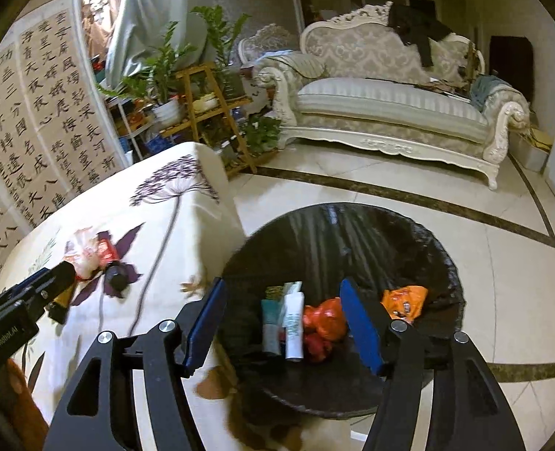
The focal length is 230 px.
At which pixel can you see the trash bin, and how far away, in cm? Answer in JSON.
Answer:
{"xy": [418, 257], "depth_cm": 25.6}

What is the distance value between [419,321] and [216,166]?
1.462ft

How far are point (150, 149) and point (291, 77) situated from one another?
103.4cm

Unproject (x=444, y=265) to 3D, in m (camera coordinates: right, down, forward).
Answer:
(0.195, 0.047, 0.209)

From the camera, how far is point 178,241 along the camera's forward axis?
7.76 inches

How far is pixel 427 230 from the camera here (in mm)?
245

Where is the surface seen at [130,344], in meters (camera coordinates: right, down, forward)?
(-0.060, 0.048, 0.068)

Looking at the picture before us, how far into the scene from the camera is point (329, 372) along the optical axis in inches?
7.96

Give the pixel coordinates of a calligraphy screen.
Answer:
[45,110]

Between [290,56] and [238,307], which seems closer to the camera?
[238,307]

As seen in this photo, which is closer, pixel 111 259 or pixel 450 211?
pixel 111 259

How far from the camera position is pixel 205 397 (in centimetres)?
10.0

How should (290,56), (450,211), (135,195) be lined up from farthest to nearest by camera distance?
(290,56) → (450,211) → (135,195)

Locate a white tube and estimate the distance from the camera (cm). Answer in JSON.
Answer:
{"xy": [294, 326], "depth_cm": 25.7}

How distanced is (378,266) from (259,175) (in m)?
1.248

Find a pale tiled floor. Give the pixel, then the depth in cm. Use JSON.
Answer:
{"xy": [357, 172], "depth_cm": 130.8}

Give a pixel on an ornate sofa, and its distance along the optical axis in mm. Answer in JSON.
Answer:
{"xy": [386, 102], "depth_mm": 1057}

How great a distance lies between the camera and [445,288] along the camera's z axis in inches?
7.73

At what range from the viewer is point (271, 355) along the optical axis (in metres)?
0.238

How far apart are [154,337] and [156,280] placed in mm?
120

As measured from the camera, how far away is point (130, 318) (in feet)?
0.475

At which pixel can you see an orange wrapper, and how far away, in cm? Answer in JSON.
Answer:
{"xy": [406, 299], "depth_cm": 23.7}

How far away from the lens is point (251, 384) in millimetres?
157
